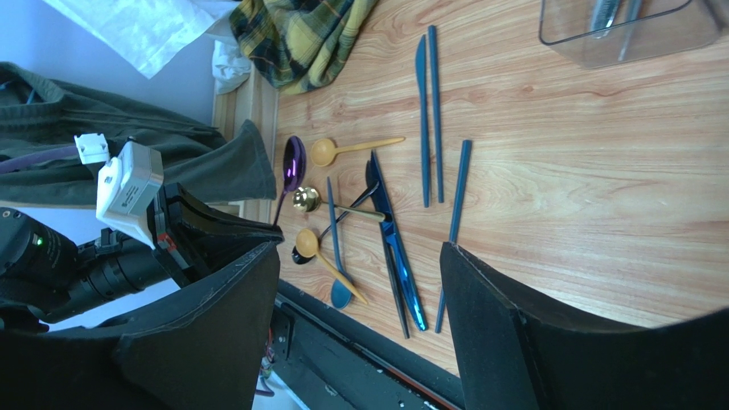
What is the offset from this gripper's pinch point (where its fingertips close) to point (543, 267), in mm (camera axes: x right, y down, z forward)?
(143, 33, 135)

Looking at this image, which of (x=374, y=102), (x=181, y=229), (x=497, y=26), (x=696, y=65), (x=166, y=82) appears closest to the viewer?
(x=696, y=65)

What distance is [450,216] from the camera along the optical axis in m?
0.36

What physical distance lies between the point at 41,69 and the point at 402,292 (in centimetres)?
77.6

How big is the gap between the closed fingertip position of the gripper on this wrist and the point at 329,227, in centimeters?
36.6

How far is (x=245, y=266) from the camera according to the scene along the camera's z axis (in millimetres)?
111

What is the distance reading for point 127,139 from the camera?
55.2 centimetres

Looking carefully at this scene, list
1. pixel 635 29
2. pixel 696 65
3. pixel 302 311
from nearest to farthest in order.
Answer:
pixel 635 29 → pixel 696 65 → pixel 302 311

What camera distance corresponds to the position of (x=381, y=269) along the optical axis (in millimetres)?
432

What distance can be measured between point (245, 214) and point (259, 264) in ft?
1.86

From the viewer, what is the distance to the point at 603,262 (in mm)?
251

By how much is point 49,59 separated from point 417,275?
0.79m

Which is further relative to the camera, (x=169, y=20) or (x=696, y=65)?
(x=169, y=20)

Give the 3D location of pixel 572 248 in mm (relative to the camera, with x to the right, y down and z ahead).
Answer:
(156, 33, 268)

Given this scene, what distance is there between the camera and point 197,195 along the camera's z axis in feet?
1.67

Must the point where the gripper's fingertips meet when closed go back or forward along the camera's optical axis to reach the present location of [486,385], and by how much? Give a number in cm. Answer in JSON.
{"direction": "back", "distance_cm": 5.7}

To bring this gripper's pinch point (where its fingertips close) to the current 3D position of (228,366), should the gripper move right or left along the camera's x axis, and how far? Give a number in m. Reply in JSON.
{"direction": "left", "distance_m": 0.033}

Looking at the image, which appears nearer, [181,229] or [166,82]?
[181,229]

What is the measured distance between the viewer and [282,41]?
553 mm

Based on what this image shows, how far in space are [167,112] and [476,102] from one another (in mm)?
619

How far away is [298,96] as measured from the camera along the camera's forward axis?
62.2 centimetres

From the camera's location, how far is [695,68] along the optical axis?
0.722ft

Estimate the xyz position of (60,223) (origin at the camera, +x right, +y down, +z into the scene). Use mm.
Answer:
(-570, 38, 692)

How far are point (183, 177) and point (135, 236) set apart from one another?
0.25 m

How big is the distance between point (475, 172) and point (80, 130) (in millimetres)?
605

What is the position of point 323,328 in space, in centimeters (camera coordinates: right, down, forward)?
(-5.3, 18.1, 52.9)

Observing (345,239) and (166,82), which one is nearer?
(345,239)
